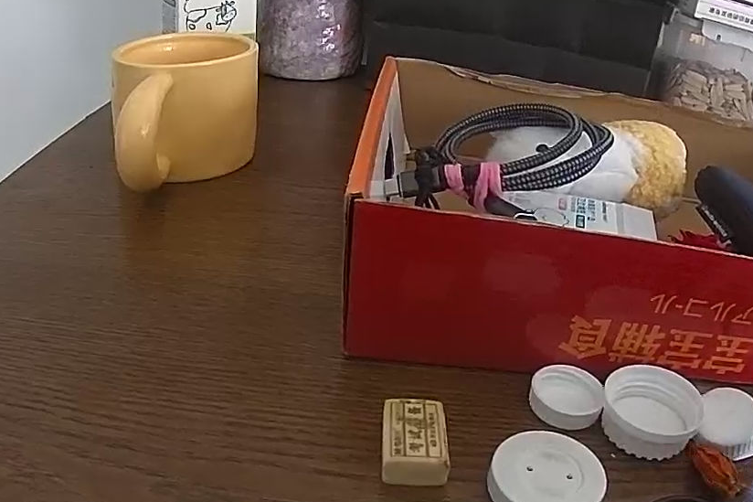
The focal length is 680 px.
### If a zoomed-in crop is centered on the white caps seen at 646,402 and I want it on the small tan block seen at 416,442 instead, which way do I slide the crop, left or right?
Left.

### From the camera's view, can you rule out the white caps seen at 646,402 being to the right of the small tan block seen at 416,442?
No.

